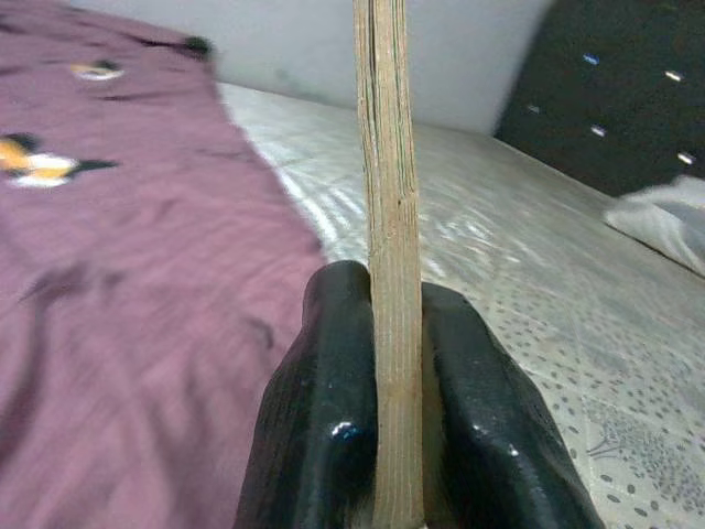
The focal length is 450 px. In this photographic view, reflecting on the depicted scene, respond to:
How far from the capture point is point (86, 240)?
371 mm

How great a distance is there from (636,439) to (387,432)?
15.69 inches

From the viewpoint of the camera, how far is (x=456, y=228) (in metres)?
0.712

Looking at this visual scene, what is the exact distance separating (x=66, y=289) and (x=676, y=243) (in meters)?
1.057

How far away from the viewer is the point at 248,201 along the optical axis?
521mm

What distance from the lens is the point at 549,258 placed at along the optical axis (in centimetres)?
71.3

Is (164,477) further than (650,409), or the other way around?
(650,409)

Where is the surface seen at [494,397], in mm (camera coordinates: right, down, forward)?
(18, 18, 60)

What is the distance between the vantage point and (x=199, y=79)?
3.250ft

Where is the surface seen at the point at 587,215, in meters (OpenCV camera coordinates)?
(0.556, -0.119, 1.076)

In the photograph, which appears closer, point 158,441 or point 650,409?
point 158,441

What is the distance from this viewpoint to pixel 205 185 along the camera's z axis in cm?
53.3

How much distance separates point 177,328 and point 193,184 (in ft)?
1.066

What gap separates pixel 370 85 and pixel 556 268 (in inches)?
26.31

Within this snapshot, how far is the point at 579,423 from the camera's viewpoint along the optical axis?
14.64 inches

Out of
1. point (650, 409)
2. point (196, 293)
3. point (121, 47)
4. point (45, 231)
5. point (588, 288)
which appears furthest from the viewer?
point (121, 47)

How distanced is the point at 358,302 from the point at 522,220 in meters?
0.851

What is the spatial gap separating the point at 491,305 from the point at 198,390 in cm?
38.0

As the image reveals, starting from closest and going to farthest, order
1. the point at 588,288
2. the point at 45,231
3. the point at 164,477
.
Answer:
the point at 164,477 → the point at 45,231 → the point at 588,288

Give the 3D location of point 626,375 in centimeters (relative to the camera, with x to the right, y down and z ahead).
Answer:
(27.6, 11.3, 45.8)

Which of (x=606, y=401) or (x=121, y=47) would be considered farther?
(x=121, y=47)

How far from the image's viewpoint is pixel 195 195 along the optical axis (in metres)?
0.501

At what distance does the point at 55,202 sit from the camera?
0.413 metres
